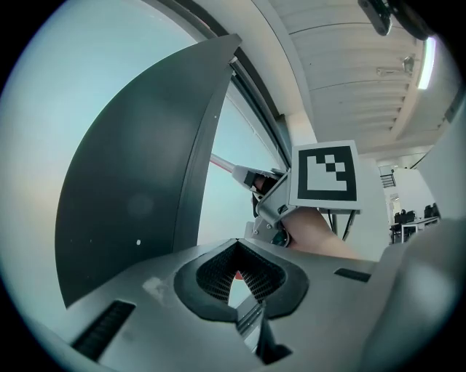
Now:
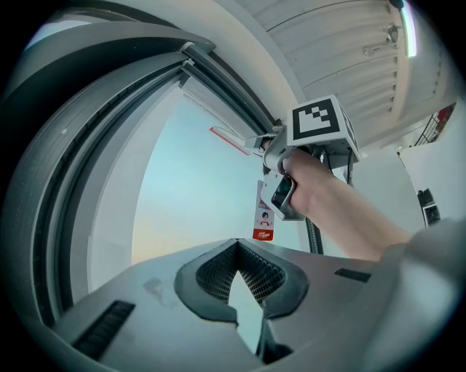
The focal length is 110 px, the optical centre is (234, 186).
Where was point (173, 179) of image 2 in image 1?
[221, 146]
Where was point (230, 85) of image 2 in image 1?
[255, 94]
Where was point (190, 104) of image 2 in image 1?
[226, 100]
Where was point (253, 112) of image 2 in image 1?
[265, 113]
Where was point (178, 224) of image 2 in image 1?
[222, 169]
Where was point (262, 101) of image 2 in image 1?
[272, 96]
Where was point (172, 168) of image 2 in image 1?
[220, 140]
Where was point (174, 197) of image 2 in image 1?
[221, 156]
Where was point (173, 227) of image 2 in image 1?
[220, 170]
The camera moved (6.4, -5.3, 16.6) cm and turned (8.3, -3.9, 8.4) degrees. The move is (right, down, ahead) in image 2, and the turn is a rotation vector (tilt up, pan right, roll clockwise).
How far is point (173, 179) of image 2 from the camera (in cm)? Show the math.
Match in image 1: (221, 146)
Lens distortion: too large to triangulate
Depth: about 15.9 cm
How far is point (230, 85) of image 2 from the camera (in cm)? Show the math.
Match in image 1: (255, 94)
Lens distortion: too large to triangulate
Depth: about 21.5 cm
